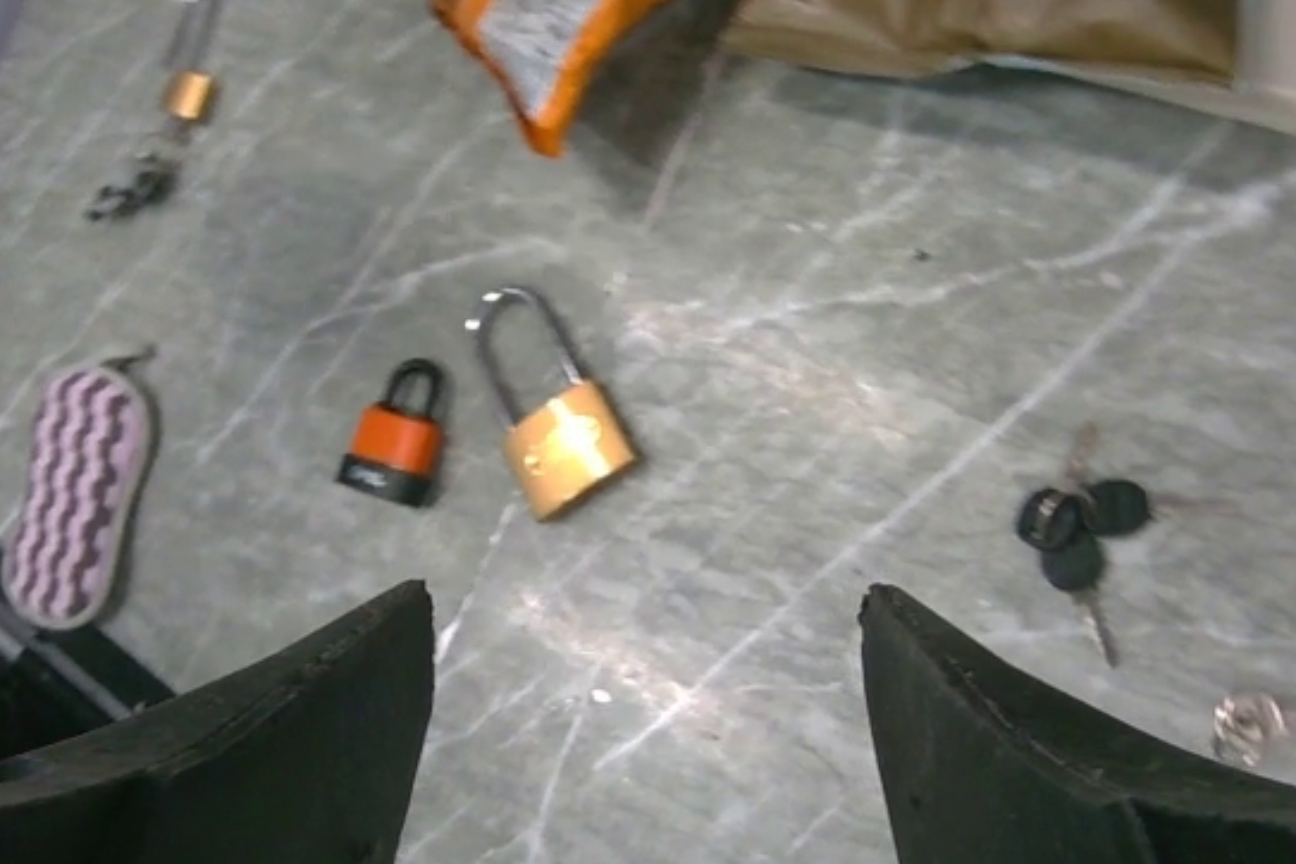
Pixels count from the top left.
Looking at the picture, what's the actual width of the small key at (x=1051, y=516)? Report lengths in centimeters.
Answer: about 2.3 cm
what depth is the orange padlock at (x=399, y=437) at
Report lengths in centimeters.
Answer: about 45.7 cm
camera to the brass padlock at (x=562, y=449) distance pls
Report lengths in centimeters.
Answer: about 42.9 cm
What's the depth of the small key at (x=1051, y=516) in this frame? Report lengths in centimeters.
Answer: about 35.9 cm
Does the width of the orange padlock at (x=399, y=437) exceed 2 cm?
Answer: yes
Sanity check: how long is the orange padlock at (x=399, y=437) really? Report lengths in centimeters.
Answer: about 7.2 cm
